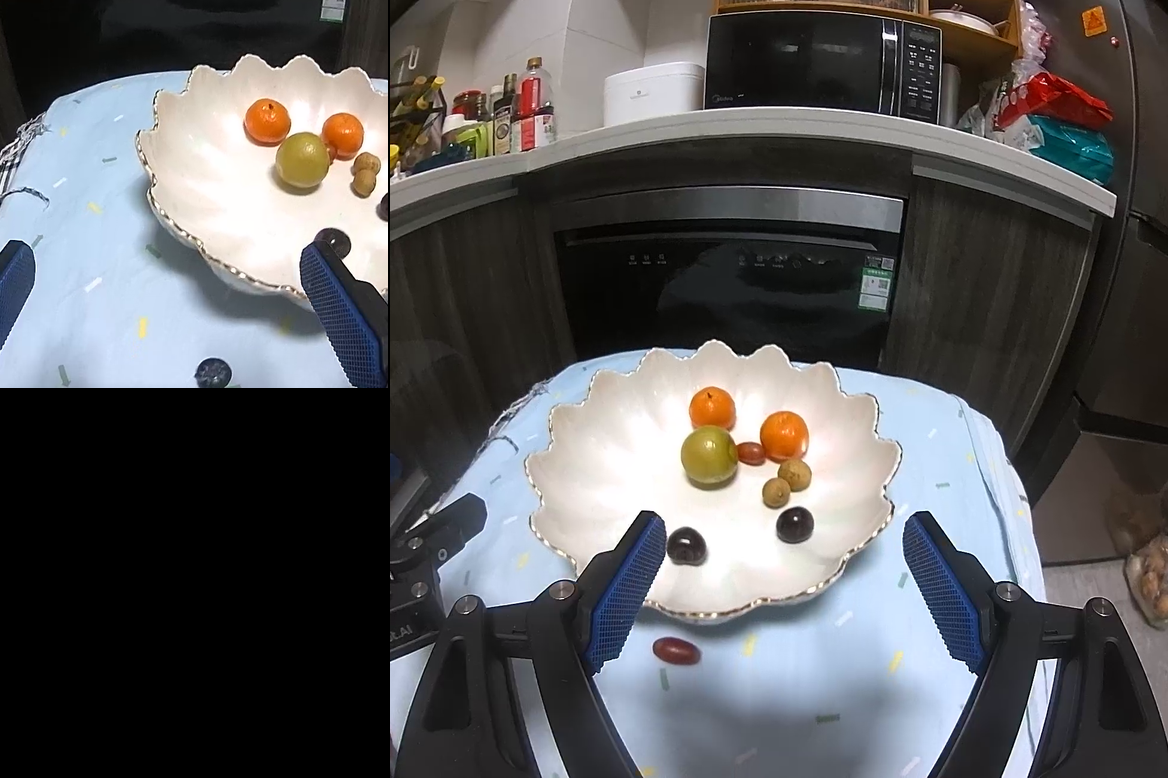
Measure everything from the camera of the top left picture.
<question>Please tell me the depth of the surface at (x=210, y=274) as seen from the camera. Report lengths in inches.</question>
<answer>About 10.1 in.</answer>
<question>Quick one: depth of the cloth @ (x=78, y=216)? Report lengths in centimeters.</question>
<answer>That's 28.7 cm.</answer>
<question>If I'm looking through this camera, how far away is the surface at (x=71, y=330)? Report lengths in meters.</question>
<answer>It's roughly 0.219 m from the lens.</answer>
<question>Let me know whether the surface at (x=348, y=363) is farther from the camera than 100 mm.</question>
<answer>no</answer>
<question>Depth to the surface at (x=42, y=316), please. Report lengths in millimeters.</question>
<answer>Approximately 223 mm.</answer>
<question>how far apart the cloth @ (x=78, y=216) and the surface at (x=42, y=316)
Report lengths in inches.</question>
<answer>I'd say 3.7 in.</answer>
